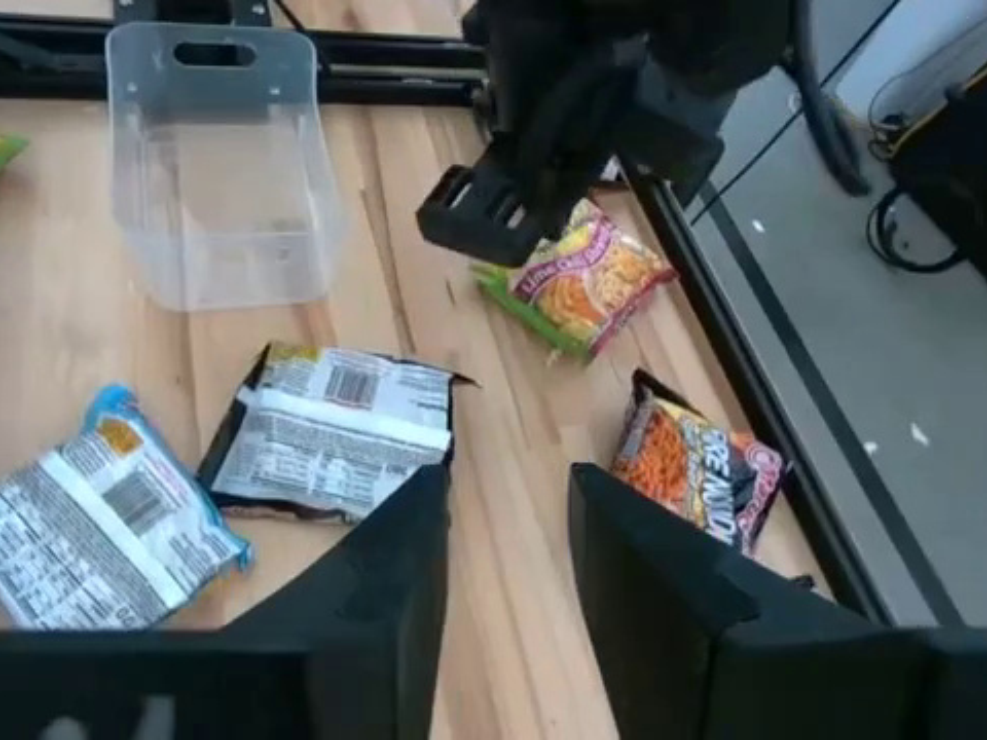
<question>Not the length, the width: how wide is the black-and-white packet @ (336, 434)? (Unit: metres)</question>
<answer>0.132 metres, roughly.</answer>
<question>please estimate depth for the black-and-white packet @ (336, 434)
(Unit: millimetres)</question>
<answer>It's about 383 millimetres away.</answer>
